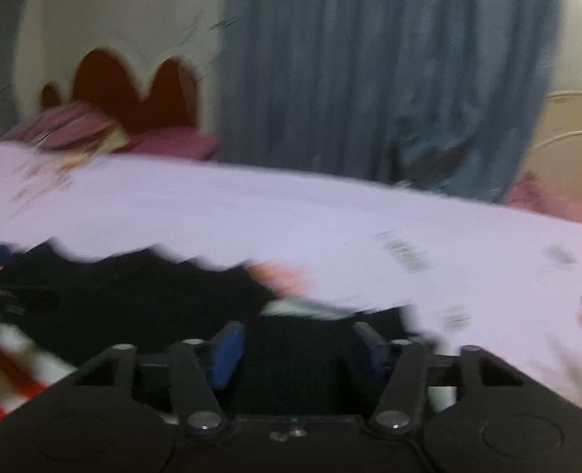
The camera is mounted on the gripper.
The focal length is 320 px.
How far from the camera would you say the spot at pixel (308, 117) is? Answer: 1381 mm
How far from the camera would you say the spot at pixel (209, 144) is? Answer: 1497 mm
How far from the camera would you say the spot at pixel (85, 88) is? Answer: 1496 mm
